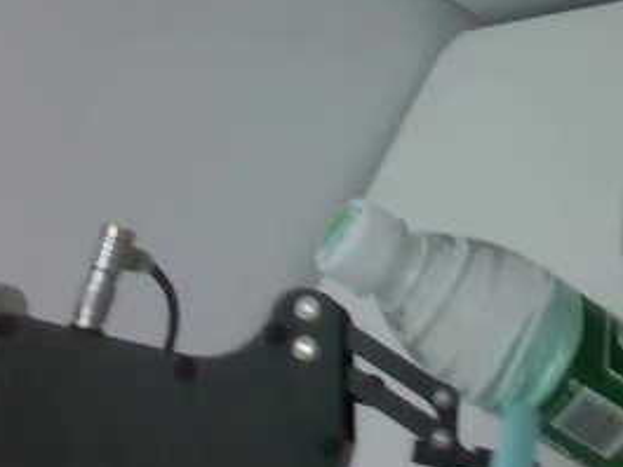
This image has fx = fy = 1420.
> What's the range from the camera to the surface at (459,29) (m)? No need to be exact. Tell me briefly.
1.04 m or so.
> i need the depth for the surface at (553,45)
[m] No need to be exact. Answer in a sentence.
I'd say 0.88 m.
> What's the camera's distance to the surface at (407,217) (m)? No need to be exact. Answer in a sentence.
I'd say 0.93 m.
